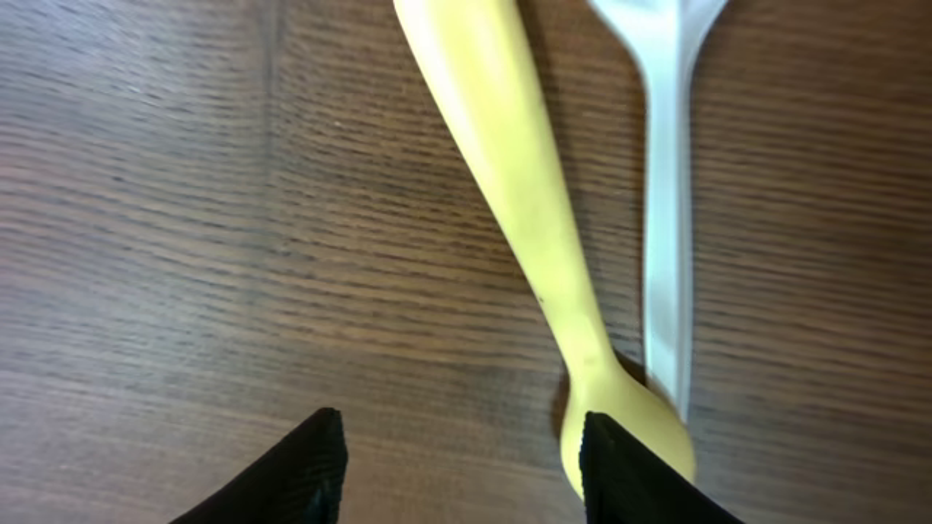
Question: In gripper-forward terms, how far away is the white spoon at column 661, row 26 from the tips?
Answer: 33 millimetres

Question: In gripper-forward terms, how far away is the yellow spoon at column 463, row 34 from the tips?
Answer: 29 millimetres

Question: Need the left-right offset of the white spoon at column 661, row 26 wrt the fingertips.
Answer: Right 40 millimetres

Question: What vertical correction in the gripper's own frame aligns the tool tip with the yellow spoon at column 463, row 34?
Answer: Up 73 millimetres

